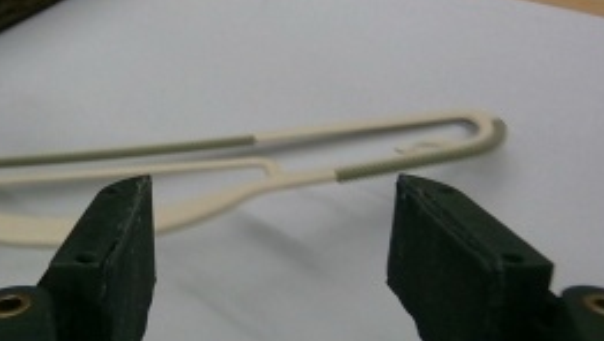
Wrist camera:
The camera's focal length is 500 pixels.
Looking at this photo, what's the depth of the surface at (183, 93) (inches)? 13.0 inches.
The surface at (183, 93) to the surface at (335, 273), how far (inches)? 6.7 inches.
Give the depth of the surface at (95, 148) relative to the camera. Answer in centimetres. 29.1 centimetres.
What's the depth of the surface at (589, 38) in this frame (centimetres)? 36.5 centimetres.
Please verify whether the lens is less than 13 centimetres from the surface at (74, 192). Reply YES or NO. NO.
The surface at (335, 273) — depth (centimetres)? 22.9 centimetres.
